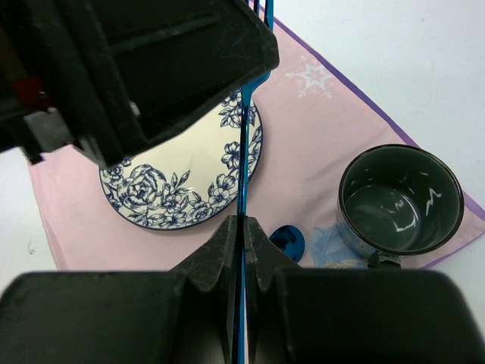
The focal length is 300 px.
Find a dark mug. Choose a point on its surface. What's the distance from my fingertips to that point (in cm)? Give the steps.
Where the fingertips would meet: pixel (240, 222), depth ≈ 14.9 cm
Dark mug: pixel (402, 206), depth ≈ 29.9 cm
Ahead = object depth − fingertip depth = 29.9 − 14.9 = 15.0 cm
Right of the fingertips ≈ 16.3 cm
Down from the fingertips ≈ 0.5 cm
Straight-line distance = √(ahead² + right² + down²) = √(15.0² + 16.3² + 0.5²) = 22.2 cm
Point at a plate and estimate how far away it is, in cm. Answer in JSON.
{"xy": [177, 185], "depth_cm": 36.7}
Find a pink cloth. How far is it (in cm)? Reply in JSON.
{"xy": [319, 123], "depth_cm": 35.7}
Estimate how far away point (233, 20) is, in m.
0.101
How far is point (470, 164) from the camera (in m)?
0.306
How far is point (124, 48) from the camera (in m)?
0.077
